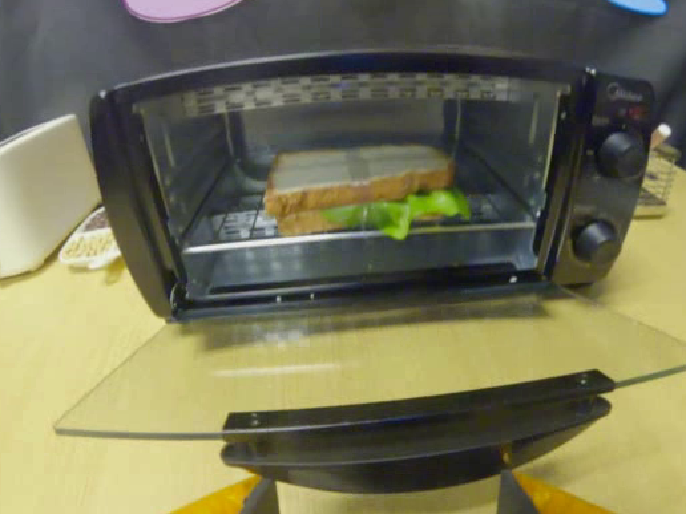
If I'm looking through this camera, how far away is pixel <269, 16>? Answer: about 23.1 in
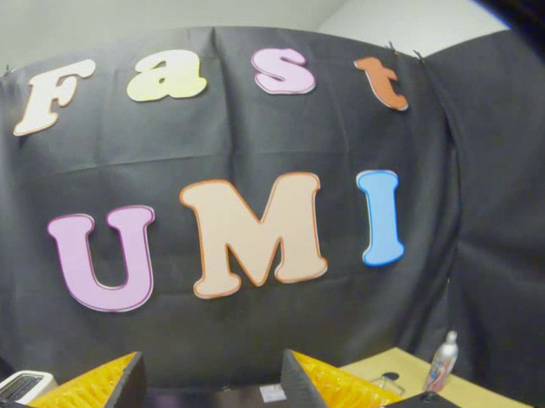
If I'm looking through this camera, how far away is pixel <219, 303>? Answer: about 24.2 in
